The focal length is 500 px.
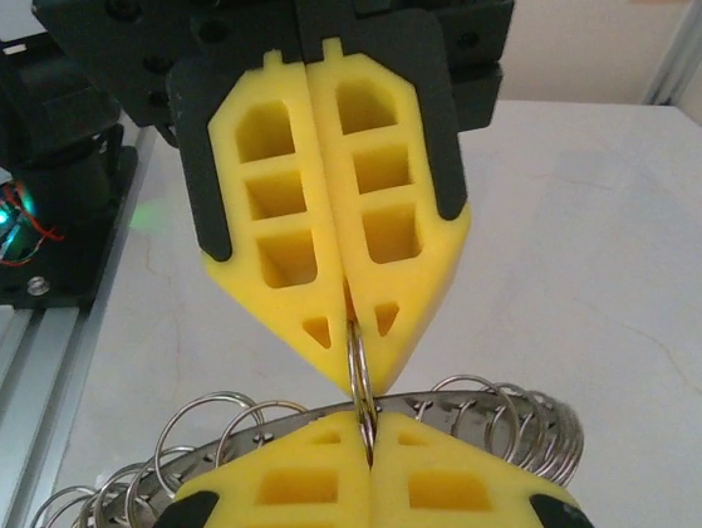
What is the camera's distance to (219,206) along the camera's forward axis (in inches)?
3.68

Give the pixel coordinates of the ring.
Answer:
[358,360]

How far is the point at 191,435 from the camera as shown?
0.29 meters

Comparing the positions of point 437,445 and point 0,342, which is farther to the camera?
point 0,342

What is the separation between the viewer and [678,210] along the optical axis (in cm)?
50.4

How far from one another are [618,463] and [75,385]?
13.48 inches

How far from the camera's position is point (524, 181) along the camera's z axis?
0.52 metres

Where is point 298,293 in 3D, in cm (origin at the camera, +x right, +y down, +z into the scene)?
(-1.0, 0.5, 9.2)

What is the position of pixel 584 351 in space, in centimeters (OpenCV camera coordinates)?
(17.3, 6.5, 36.0)

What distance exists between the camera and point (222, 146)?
0.09m

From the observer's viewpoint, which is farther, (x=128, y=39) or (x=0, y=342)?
(x=0, y=342)

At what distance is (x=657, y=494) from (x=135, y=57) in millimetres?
343

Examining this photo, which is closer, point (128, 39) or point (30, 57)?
point (128, 39)

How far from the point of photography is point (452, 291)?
0.39m

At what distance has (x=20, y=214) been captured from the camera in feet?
1.29

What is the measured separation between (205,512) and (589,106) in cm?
74.6

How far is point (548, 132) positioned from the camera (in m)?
0.60

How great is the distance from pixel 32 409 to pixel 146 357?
0.07m
